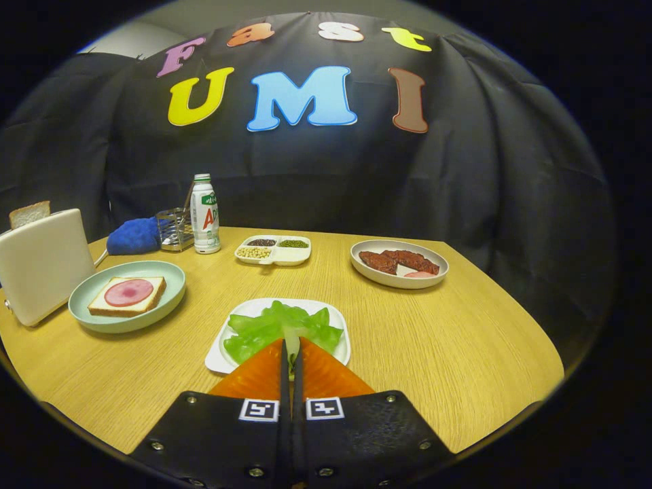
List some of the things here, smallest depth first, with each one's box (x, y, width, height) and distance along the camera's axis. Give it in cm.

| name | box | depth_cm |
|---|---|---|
| white divided dish | [205, 298, 145, 76] | 18.5 |
| pink ham slice | [105, 279, 48, 28] | 25.6 |
| white divided dish | [350, 240, 99, 49] | 33.0 |
| brown cooked meat | [359, 251, 38, 24] | 40.5 |
| brown cooked meat | [382, 250, 57, 25] | 41.3 |
| white divided dish | [234, 235, 78, 31] | 46.4 |
| white bottle | [190, 174, 31, 80] | 47.1 |
| blue cloth | [107, 217, 53, 38] | 47.2 |
| metal wire basket | [156, 207, 38, 44] | 50.8 |

